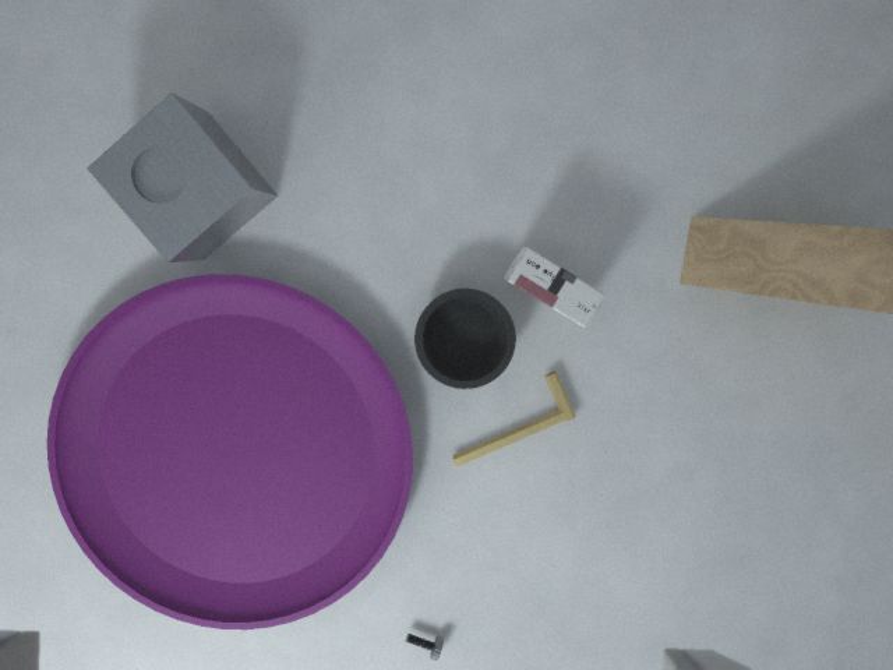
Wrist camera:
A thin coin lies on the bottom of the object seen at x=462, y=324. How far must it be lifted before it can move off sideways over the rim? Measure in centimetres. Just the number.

2

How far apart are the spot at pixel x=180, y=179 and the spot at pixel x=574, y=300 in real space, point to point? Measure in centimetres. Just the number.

22

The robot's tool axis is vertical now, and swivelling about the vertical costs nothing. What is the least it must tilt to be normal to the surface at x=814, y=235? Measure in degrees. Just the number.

46

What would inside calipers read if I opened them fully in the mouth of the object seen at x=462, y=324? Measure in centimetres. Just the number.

5

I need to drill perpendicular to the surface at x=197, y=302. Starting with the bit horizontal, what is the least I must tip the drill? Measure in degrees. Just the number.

67

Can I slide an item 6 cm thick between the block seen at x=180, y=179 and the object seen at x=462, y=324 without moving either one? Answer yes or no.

yes

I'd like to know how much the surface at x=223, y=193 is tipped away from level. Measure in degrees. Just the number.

0

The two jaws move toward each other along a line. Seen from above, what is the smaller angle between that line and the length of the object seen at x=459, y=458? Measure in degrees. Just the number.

26

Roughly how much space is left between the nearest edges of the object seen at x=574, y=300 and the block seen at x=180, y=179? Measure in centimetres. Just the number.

14

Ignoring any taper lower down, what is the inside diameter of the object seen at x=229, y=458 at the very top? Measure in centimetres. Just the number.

22

